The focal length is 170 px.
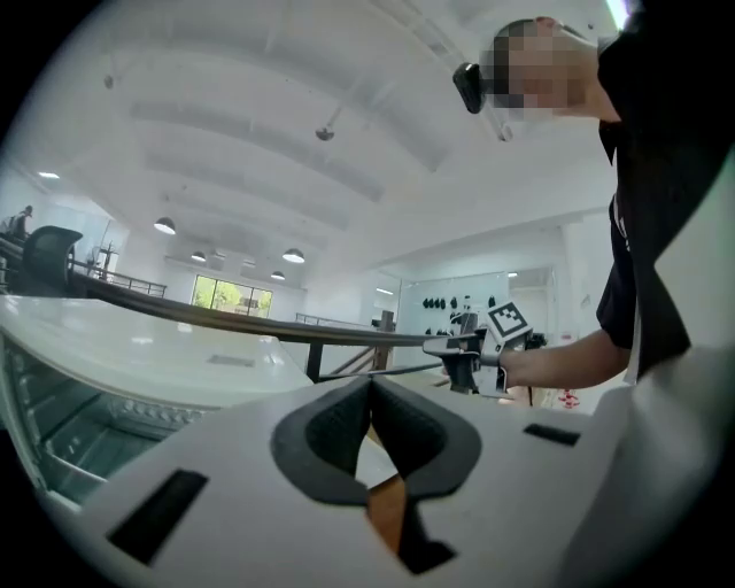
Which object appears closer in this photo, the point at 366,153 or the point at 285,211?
the point at 366,153

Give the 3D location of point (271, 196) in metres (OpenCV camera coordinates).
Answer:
(-2.255, -2.248, 3.449)

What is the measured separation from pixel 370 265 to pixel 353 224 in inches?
62.12

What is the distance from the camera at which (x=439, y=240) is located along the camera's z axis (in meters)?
2.13

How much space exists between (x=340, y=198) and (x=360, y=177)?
2.547ft

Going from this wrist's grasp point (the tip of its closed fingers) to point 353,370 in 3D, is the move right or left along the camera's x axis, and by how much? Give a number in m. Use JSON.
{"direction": "left", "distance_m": 0.229}

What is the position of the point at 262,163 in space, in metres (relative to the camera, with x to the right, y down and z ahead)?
(-2.067, -2.535, 2.614)

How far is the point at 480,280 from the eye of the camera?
3.33 meters

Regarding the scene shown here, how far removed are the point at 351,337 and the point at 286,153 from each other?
11.049 feet

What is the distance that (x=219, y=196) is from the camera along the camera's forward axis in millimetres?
3260

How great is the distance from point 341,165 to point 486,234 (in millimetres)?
2660

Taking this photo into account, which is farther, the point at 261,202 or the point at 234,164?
the point at 261,202

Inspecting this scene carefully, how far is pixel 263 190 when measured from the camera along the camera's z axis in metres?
3.31

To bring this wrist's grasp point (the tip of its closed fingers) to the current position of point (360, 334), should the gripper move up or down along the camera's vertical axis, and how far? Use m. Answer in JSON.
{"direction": "down", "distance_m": 0.156}

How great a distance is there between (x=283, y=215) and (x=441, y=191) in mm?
3858

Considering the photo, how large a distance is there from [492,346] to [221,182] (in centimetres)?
503.7

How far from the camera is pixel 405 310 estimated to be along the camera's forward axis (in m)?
4.58

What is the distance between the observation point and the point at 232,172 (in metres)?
2.73

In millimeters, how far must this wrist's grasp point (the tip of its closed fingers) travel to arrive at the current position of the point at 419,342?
1107

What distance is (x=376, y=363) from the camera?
2.71m

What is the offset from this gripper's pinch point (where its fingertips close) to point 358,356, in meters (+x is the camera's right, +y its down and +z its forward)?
(-0.144, 0.903, 2.386)

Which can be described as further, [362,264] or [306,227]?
[306,227]

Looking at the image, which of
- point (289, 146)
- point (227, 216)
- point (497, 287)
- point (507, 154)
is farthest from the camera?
point (227, 216)

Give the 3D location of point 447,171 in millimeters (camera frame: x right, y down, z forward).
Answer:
(1195, -1831, 2168)

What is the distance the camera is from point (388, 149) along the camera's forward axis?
7.414 feet

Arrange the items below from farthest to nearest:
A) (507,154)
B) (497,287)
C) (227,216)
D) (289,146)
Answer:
(227,216)
(497,287)
(289,146)
(507,154)

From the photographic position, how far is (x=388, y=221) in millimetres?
3112
